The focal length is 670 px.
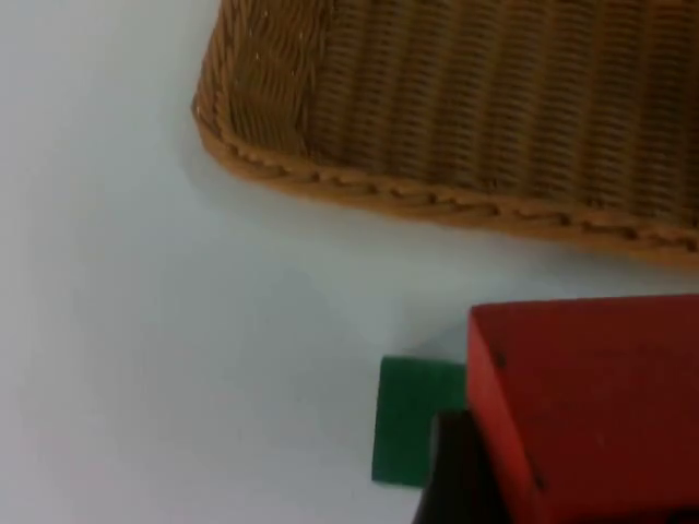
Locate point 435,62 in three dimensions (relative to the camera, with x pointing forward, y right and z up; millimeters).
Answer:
(342, 41, 108)

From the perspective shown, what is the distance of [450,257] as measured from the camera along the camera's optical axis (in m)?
0.33

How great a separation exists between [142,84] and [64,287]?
0.386 ft

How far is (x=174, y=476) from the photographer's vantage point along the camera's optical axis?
1.037ft

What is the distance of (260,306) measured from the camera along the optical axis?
0.33m

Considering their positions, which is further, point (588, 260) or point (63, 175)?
point (63, 175)

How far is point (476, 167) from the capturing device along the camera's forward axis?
32.6 cm

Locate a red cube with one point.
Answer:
(584,405)

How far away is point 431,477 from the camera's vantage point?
0.09 m

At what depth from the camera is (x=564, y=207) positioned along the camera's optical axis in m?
0.26

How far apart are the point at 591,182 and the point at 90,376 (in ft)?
0.85

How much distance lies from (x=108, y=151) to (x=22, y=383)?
12.7 centimetres

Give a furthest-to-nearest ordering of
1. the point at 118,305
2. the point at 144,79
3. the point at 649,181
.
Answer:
the point at 144,79, the point at 118,305, the point at 649,181

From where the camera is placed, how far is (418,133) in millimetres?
333

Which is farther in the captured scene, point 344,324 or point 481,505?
point 344,324

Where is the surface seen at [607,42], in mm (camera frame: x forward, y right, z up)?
(336, 126, 116)

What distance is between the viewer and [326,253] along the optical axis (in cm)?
33.5

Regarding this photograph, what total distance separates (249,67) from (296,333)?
126 mm
